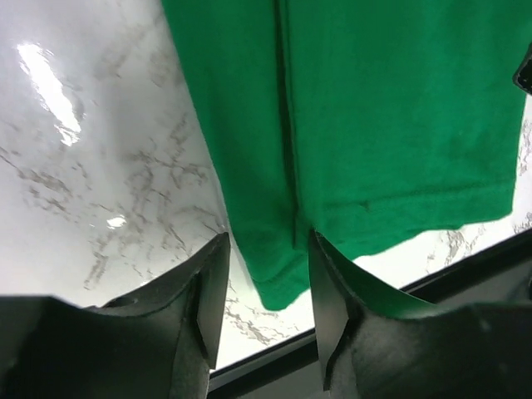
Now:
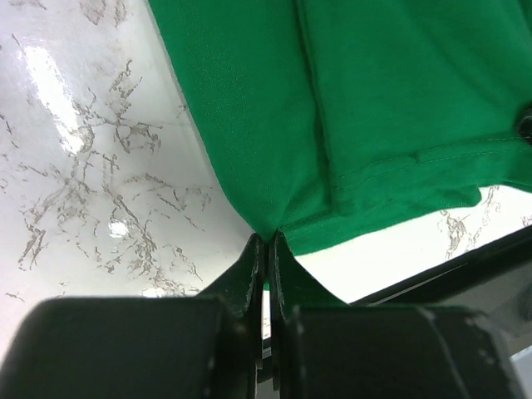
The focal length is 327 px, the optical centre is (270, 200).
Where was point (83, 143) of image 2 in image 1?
[143, 183]
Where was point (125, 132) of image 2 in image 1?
[178, 172]
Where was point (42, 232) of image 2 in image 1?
[105, 257]
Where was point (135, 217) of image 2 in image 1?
[183, 242]
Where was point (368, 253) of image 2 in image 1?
[378, 262]
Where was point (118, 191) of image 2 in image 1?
[169, 221]
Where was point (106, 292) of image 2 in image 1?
hidden
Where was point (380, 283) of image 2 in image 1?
hidden
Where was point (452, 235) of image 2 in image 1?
[451, 244]
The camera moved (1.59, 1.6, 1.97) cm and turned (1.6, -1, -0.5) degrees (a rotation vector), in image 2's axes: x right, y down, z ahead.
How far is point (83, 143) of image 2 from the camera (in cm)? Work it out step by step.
Same point in image 1: (143, 183)
Lens distortion: small
With the camera's turn undone = (143, 183) rotated by (-1.6, 1, 0.5) degrees = (150, 191)
Shift in x = 150 - 83 = 67 px
Pixels from centre = 150 - 270 = -120 px
Depth = (focal length · move right - pixels from centre · move ahead) / shift = (327 · 1.59 - (-120) · 1.97) / 67 = (519.93 - (-236.4)) / 67 = 756.33 / 67 = 11.3 cm
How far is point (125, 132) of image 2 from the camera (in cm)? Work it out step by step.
Same point in image 1: (178, 172)
Lens distortion: small
With the camera's turn undone = (178, 172) rotated by (-1.6, 1, 0.5) degrees = (185, 181)
Shift in x = 185 - 125 = 60 px
Pixels from centre = 185 - 270 = -85 px
Depth = (focal length · move right - pixels from centre · move ahead) / shift = (327 · 1.59 - (-85) · 1.97) / 60 = (519.93 - (-167.45)) / 60 = 687.38 / 60 = 11.5 cm
